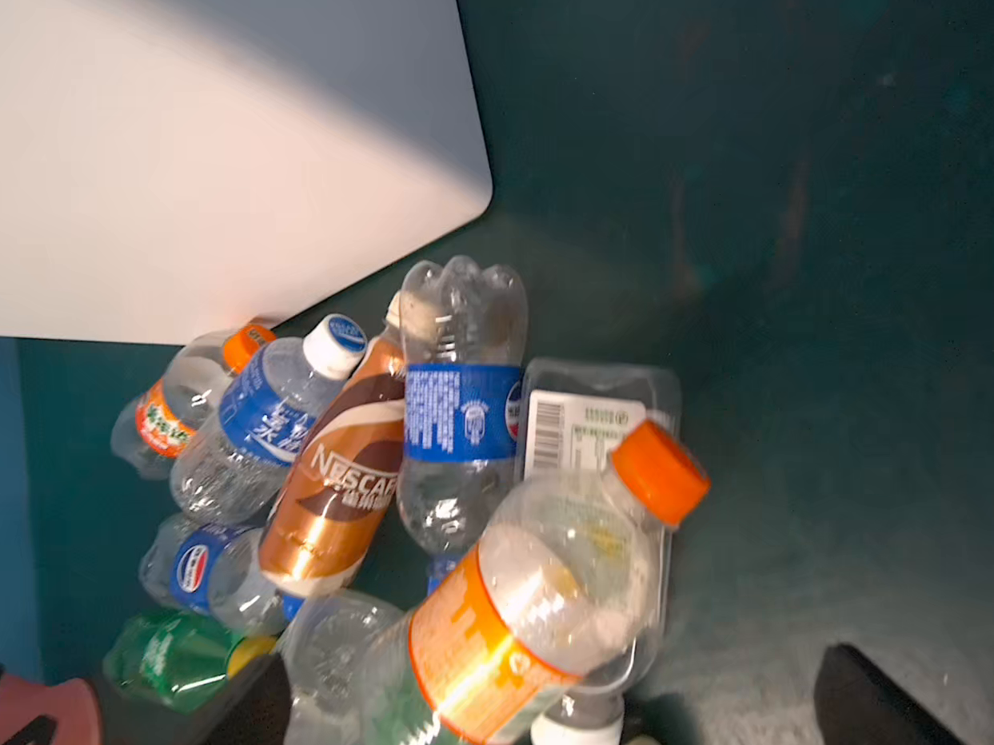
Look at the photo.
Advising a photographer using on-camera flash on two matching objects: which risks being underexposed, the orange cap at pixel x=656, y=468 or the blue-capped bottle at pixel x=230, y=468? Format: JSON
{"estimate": "the blue-capped bottle"}
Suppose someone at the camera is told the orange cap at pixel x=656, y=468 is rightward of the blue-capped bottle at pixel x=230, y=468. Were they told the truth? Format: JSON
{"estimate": "yes"}
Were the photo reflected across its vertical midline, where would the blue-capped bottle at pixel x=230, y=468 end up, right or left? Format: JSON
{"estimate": "right"}
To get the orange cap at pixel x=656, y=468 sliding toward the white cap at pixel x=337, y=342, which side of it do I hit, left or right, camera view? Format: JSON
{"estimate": "right"}
